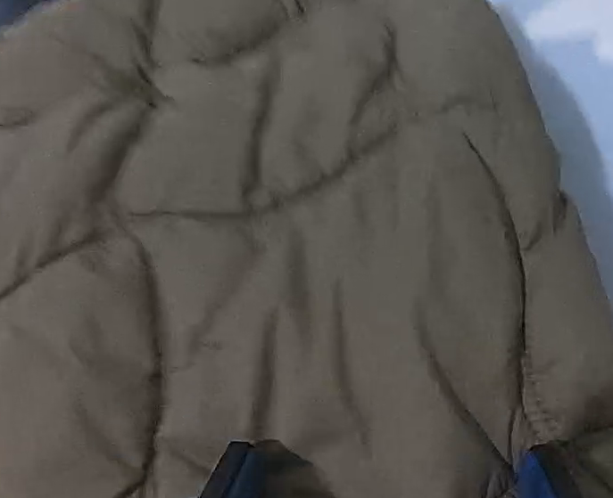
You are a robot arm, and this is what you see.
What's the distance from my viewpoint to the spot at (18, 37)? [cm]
Roughly 24 centimeters.
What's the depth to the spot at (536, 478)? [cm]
I'd estimate 9 centimeters.
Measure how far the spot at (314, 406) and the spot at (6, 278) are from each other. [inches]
My estimate is 4 inches.
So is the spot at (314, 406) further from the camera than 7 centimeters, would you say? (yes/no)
Yes
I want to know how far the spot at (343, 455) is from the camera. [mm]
114 millimeters.
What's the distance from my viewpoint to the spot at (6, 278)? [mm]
Somewhere near 156 millimeters.
